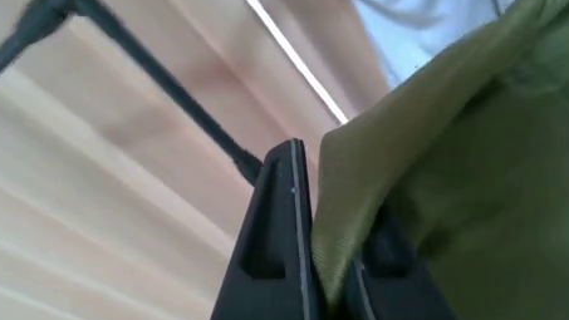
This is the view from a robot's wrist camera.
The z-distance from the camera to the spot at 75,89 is 30in.
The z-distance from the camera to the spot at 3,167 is 34in.
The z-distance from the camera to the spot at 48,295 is 45in.
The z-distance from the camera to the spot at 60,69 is 29in.
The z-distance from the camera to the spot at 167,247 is 43in.
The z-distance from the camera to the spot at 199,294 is 49in.
